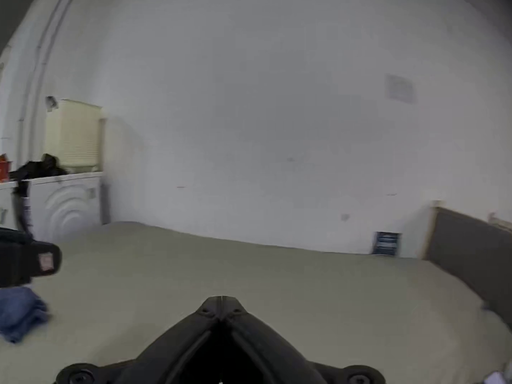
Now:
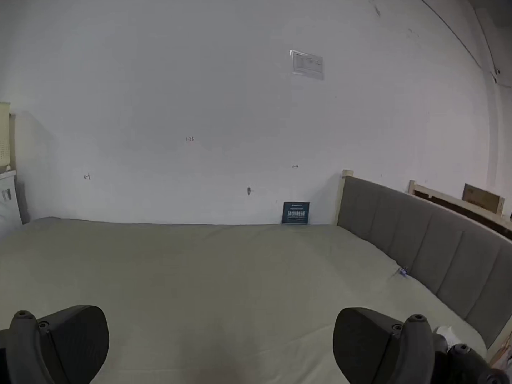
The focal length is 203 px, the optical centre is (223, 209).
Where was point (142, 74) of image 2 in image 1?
[241, 90]
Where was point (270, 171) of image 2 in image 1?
[366, 198]
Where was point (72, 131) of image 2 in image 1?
[166, 141]
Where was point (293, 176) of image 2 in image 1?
[387, 205]
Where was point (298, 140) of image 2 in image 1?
[393, 167]
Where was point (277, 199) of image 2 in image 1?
[369, 228]
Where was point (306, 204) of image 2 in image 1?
[398, 236]
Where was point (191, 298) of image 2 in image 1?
[296, 322]
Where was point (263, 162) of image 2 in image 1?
[360, 188]
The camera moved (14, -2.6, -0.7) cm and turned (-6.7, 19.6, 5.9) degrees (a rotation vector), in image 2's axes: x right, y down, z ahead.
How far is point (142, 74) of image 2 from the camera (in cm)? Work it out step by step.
Match in image 1: (241, 90)
Lens distortion: too large to triangulate
Depth by eye ~ 89.5 cm
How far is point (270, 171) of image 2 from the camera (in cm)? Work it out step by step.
Match in image 1: (366, 198)
Lens distortion: too large to triangulate
Depth by eye ~ 111.3 cm
